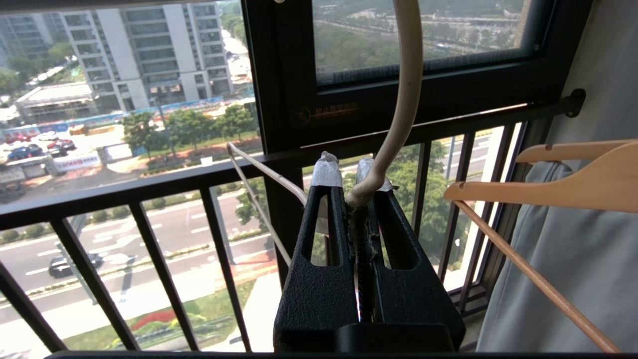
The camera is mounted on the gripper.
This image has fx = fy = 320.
- the surface at (442, 48) observed depth: 73.1 centimeters
- the surface at (293, 113) camera range: 63.0 centimeters
- farther from camera (the surface at (544, 111) vs the surface at (602, 221)): the surface at (544, 111)
- the surface at (620, 306) distance from lens: 36.5 centimeters
- depth at the surface at (479, 272): 121.2 centimeters
- distance from camera to the surface at (601, 76): 78.0 centimeters
